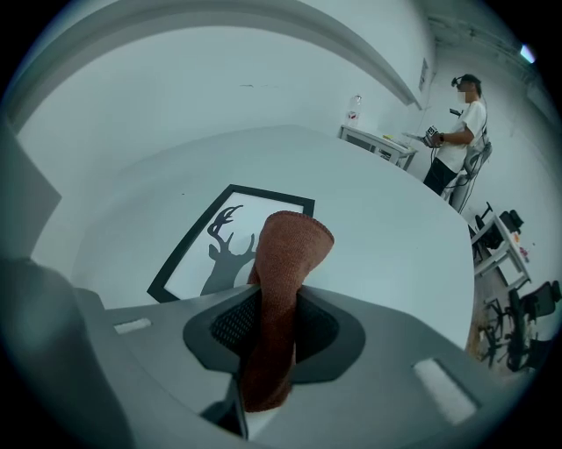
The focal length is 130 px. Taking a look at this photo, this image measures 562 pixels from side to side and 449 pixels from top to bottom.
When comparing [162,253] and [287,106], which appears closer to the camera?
[162,253]

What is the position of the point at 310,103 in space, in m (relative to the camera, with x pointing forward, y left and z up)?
(0.700, -0.196, 0.799)

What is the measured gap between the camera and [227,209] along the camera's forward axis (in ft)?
0.666

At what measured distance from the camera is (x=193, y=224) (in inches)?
7.03

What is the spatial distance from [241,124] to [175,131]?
0.342 metres

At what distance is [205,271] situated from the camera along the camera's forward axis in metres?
0.136

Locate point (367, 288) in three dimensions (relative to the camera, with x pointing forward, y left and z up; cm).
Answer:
(13.0, -10.1, -7.7)

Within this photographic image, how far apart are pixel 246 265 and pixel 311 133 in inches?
27.68

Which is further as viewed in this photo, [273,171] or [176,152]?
[176,152]

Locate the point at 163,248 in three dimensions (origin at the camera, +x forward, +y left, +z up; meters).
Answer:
(0.146, 0.162, -0.037)

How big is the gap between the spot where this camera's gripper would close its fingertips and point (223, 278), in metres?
0.063

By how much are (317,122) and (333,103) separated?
8.22 inches

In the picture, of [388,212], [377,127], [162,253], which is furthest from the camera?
[377,127]

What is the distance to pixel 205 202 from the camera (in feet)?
0.695

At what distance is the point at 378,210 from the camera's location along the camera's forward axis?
0.221 metres

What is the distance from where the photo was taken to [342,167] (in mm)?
329

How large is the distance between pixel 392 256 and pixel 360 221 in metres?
0.075

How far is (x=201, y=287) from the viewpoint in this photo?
0.410ft

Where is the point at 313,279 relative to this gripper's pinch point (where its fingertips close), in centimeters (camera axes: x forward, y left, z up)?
(3.1, -4.3, -1.0)

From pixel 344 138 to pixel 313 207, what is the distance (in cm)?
116.5

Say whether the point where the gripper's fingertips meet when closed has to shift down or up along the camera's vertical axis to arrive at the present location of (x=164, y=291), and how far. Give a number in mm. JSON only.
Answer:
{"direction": "down", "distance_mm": 27}

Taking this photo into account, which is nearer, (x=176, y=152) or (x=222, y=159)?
(x=222, y=159)

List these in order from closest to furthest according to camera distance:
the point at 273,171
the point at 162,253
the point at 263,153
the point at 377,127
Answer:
1. the point at 162,253
2. the point at 273,171
3. the point at 263,153
4. the point at 377,127

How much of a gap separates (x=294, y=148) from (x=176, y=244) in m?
0.418

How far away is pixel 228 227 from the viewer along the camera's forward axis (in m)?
0.180

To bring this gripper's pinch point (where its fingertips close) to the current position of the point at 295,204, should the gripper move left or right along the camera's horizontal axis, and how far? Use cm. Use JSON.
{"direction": "right", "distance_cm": 3.1}

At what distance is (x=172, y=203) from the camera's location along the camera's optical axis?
207 mm
